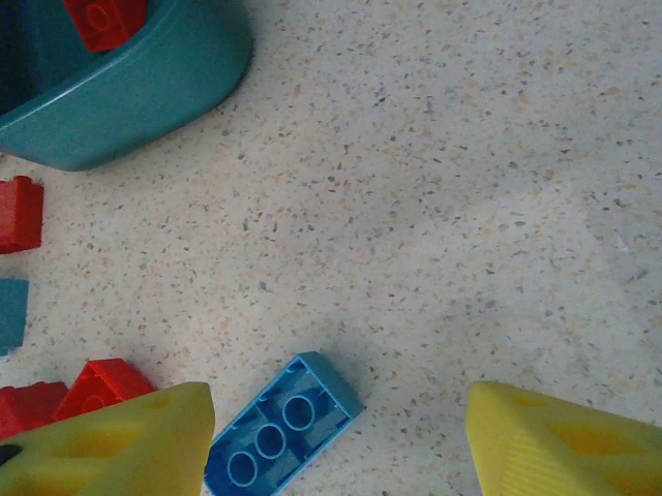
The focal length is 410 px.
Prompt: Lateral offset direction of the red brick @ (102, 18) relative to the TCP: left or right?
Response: I'd say left.

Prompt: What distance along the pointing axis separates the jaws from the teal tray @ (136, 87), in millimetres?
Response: 113 mm more.

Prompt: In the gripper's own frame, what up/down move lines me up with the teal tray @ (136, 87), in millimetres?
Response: It's 60 mm up in the gripper's frame.

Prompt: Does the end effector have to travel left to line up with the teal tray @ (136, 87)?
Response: yes

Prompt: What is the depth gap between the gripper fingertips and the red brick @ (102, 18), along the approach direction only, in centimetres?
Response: I'd say 19.5 cm.

